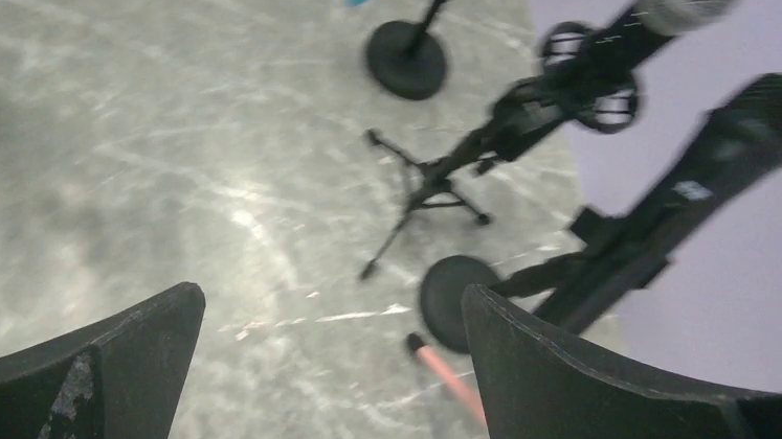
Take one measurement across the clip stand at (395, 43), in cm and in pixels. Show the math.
Real span ≈ 9.6 cm
Edge pixels: (369, 42), (440, 45)
Span in pixels = √((440 - 369)² + (45 - 42)²) = 71 px
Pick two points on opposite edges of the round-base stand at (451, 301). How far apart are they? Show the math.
Real span ≈ 10.0 cm
Edge pixels: (436, 338), (470, 257)
Span in pixels = √((470 - 436)² + (338 - 257)²) = 88 px
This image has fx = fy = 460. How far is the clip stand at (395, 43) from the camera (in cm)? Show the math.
Distance from the camera = focal length · real span / span in pixels = 460 · 9.6 / 71 = 62.2 cm
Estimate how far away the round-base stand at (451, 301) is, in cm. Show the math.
Distance from the camera = focal length · real span / span in pixels = 460 · 10.0 / 88 = 52.3 cm
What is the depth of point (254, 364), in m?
0.440
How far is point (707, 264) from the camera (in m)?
0.457
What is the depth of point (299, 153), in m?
0.521
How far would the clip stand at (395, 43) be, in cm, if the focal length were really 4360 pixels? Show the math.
Distance from the camera = focal length · real span / span in pixels = 4360 · 9.6 / 71 = 589.5 cm
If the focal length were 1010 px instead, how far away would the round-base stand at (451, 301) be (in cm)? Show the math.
Distance from the camera = focal length · real span / span in pixels = 1010 · 10.0 / 88 = 114.8 cm
